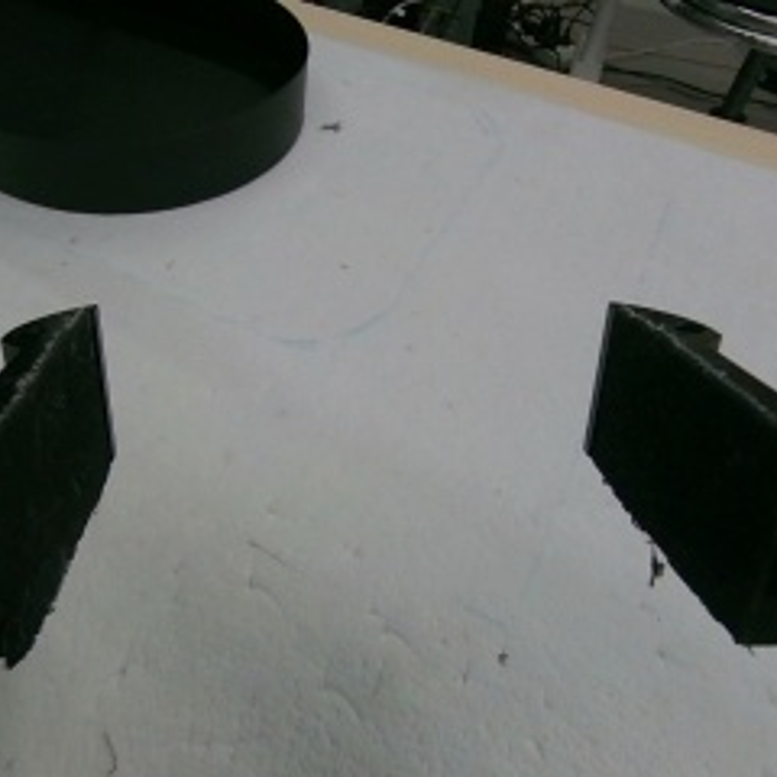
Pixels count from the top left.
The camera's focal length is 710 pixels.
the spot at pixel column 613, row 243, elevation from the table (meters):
0.000
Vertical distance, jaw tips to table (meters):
0.070
